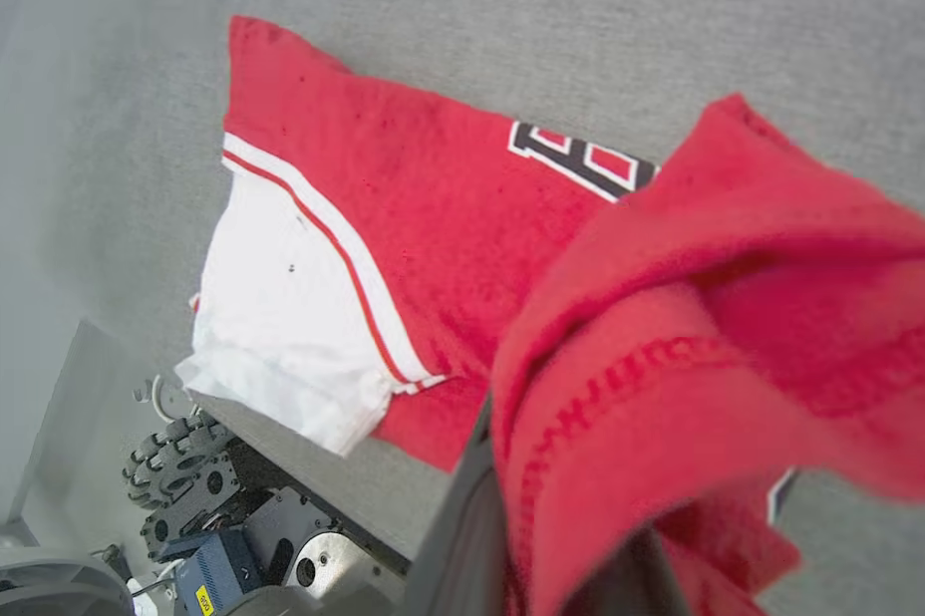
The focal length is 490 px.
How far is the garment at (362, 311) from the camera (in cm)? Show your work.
Real size ≈ 16.2 cm
Opposite edges: (314, 442), (442, 97)
Size in the image = √((442 − 314)² + (442 − 97)²) = 368 px
Distance from the camera = focal length × real size / size in the image = 490 × 16.2 / 368 = 21.6 cm
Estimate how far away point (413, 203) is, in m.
0.202
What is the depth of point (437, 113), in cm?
20.1
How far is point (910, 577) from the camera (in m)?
0.145
